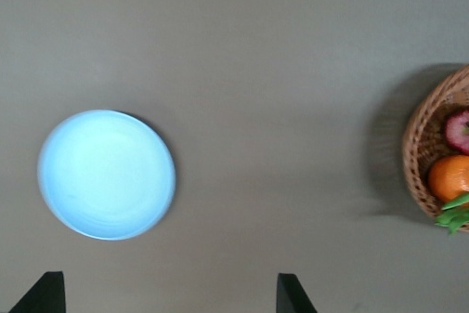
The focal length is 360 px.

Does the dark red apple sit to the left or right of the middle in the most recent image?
right
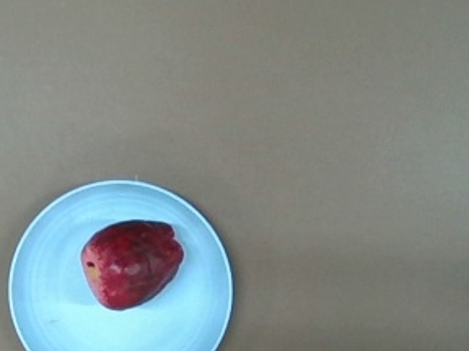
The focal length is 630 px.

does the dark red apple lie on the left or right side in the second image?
left
